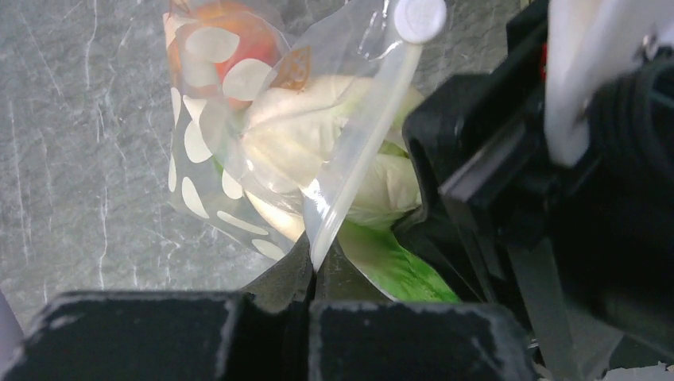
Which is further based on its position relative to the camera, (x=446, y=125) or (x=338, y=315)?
(x=446, y=125)

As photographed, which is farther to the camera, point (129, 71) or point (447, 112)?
point (129, 71)

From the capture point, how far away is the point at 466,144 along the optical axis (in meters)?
0.066

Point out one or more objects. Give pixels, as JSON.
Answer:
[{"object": "clear spotted zip-top bag", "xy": [208, 171]}, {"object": "orange-red ball", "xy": [230, 36]}, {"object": "zipper strip", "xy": [358, 151]}]

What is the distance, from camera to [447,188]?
6.3cm

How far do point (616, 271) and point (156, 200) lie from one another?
40.3cm

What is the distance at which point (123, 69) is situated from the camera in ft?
1.130

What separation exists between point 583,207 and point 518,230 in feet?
0.049

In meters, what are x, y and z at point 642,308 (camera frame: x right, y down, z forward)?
(0.063, 0.024, 0.070)

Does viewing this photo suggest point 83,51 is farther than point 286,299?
Yes

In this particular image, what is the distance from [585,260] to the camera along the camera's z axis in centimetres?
7.0

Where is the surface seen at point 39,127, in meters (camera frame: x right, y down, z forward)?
(-0.324, -0.071, 0.371)

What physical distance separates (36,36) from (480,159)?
46.0 cm

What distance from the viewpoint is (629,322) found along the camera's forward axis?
0.074 metres

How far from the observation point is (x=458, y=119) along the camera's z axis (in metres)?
0.066

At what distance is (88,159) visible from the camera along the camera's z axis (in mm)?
375

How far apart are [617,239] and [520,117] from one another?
0.032m

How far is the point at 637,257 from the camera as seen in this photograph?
0.218 feet
